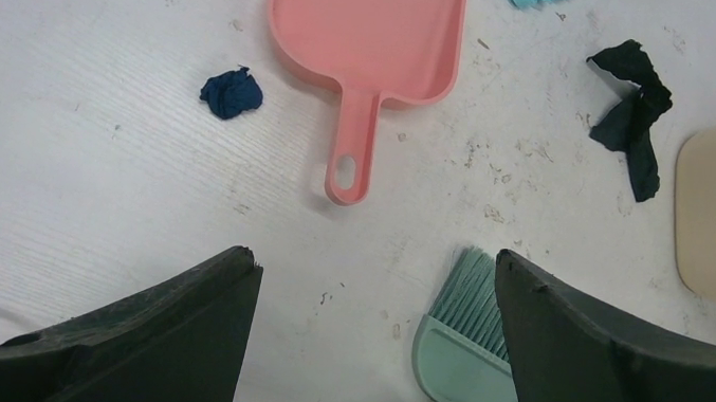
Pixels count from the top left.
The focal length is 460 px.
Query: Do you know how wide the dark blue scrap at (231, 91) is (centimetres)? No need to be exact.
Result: 3
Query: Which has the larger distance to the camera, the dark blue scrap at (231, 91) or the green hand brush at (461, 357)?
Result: green hand brush
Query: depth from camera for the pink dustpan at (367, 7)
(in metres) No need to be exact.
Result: 0.33
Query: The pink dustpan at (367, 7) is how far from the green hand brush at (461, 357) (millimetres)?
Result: 276
